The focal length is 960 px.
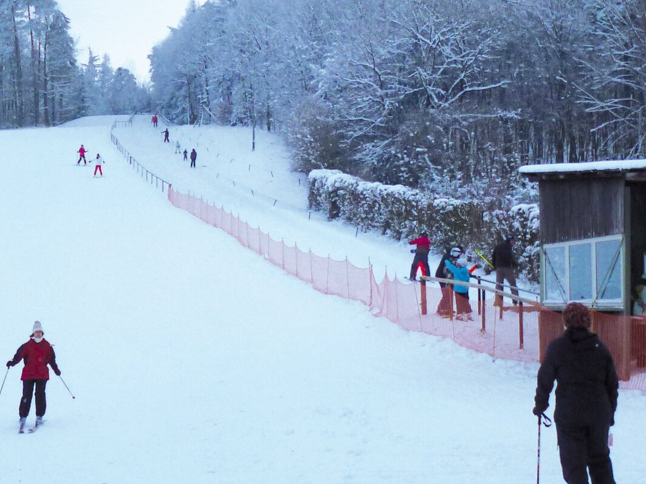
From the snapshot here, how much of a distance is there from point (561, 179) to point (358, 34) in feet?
133

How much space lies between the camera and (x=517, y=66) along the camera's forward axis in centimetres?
4530

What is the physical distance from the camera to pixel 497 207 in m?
26.7

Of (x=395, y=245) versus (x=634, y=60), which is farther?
(x=634, y=60)

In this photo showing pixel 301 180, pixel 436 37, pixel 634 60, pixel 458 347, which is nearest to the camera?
pixel 458 347

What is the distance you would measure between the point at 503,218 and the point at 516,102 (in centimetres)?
2078

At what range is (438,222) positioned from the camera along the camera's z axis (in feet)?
92.0

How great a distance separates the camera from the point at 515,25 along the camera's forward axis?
44781mm

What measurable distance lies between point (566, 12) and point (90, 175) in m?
23.5

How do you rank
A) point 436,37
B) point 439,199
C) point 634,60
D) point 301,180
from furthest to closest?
point 301,180
point 436,37
point 634,60
point 439,199

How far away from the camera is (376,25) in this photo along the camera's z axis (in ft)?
163

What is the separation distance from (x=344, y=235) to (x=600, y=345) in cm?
2726

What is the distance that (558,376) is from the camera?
5645mm

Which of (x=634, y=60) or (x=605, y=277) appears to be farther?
(x=634, y=60)

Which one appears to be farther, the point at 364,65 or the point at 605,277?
the point at 364,65

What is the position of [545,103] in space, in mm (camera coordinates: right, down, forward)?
(10126, -6272, 42801)

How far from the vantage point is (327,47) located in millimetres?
61189

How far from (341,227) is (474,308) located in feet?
57.5

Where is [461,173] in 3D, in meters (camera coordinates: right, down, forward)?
(5.64, -2.78, 38.42)

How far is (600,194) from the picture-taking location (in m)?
11.4

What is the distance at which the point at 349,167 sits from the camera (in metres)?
47.3

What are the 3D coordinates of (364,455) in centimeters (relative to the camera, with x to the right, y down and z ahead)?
(39, 194, 867)

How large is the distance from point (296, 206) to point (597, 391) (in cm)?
3844
